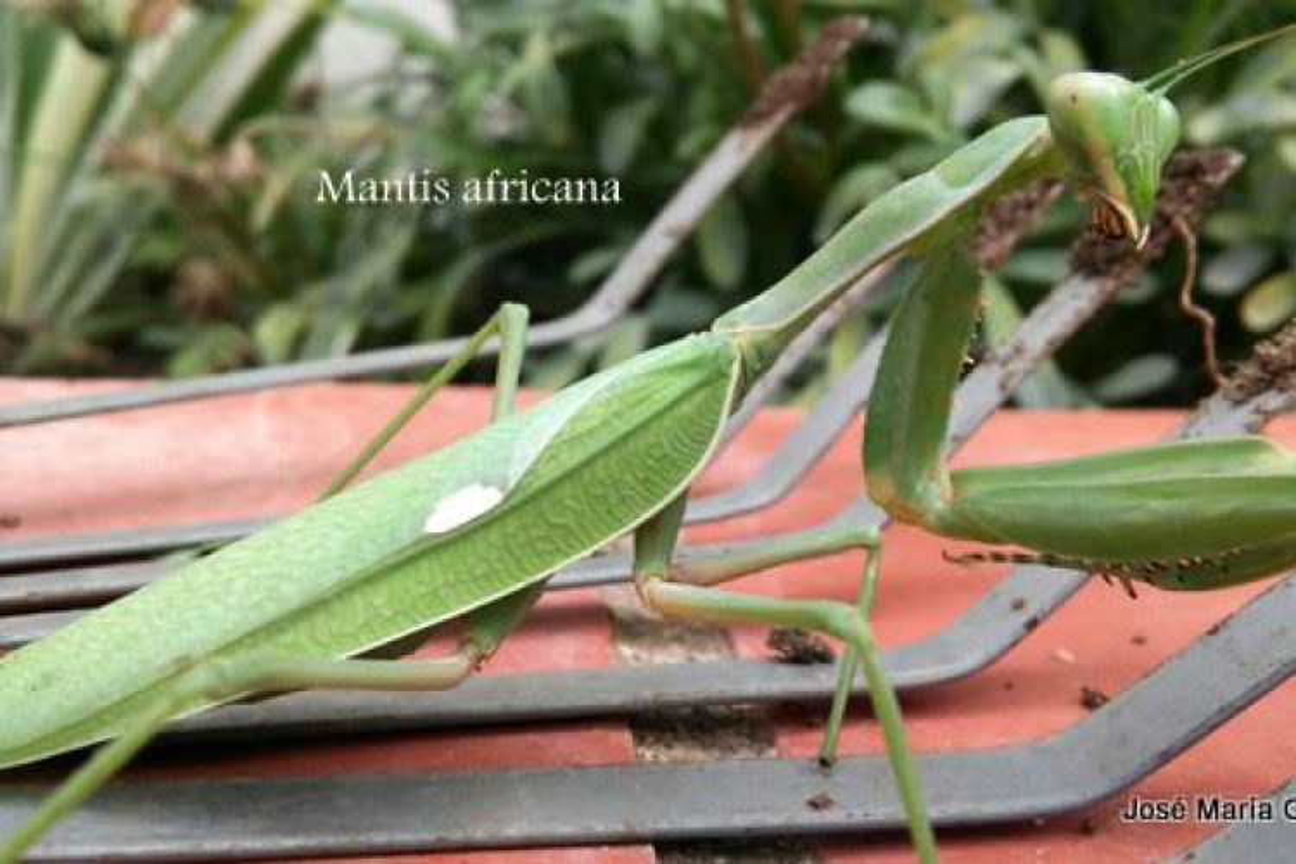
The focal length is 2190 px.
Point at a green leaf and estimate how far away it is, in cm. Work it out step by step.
Position in the image: (894, 109)
Edges: (851, 94), (949, 133)
Size in the image = sqrt((949 - 851)^2 + (133 - 94)^2) = 105 px
True size: about 2.2 cm
Distance from the camera = focal length * true size / size in the image = 2190 * 2.2 / 105 = 45.9 cm
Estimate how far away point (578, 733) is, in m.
0.269
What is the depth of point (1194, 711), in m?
0.251
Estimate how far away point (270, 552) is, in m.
0.248
